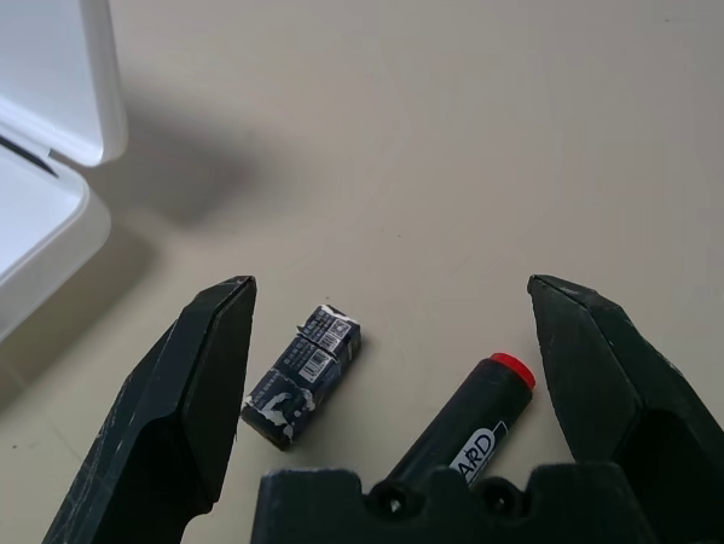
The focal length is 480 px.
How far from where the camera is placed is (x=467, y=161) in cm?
20.4

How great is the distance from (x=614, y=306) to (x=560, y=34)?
0.720ft

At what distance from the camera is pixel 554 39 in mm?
255

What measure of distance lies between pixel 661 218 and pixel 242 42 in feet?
0.714

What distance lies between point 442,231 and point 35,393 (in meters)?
0.148

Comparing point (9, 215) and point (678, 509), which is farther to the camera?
point (9, 215)

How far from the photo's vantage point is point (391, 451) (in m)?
0.140

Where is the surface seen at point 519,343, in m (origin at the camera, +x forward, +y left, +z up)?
(0.159, -0.052, -0.024)

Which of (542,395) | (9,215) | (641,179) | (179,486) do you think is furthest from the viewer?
(641,179)

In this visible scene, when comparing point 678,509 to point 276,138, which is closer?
point 678,509

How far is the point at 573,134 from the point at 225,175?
155 mm

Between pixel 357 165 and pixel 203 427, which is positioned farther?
pixel 357 165

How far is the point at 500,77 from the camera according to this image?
236 mm

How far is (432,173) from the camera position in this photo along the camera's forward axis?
0.200 meters

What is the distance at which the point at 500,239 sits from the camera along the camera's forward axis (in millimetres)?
182

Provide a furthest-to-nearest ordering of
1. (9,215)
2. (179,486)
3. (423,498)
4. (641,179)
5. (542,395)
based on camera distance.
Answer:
(641,179), (9,215), (542,395), (179,486), (423,498)

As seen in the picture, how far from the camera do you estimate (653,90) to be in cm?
23.3

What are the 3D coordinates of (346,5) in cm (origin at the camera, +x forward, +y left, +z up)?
(27.0, 0.9, 15.4)

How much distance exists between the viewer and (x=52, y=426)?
0.141 meters

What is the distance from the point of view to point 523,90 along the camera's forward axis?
231mm

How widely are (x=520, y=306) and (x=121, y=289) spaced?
0.141m

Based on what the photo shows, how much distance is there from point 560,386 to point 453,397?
43 mm

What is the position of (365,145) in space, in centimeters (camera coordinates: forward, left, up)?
(20.9, -0.1, 5.6)
